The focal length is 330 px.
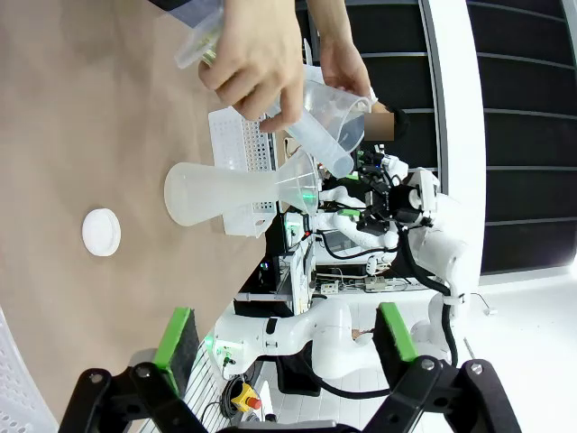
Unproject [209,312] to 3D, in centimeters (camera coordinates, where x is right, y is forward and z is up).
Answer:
(-15.0, 60.2, -17.3)

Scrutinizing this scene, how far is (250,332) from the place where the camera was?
0.88 m

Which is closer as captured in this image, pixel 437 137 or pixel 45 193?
pixel 45 193

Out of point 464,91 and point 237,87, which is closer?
point 237,87

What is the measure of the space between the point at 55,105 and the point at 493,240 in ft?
17.59

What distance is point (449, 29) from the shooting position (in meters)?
3.50

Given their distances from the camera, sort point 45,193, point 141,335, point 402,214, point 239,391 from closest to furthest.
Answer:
1. point 45,193
2. point 141,335
3. point 402,214
4. point 239,391

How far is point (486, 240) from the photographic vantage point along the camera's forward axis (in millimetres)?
4377

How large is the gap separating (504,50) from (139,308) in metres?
5.16

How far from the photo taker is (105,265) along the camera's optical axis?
0.33 meters

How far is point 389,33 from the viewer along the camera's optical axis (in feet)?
12.41

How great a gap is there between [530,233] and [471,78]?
8.578 feet

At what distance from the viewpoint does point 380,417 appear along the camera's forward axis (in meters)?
0.08

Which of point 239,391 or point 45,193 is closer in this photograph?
point 45,193

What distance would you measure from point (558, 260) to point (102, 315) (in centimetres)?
633.8

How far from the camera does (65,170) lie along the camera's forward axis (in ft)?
0.91

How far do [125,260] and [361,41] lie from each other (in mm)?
4499

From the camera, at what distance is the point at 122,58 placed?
357mm

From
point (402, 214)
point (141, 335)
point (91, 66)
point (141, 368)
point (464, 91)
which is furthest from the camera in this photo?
point (464, 91)

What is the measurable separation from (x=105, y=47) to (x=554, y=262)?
6.34 m

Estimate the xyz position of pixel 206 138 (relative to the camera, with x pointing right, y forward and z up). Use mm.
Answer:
(-163, 627, 169)

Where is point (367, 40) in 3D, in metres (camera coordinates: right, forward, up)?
(1.089, 3.873, 2.478)

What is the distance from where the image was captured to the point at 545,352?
2863 mm
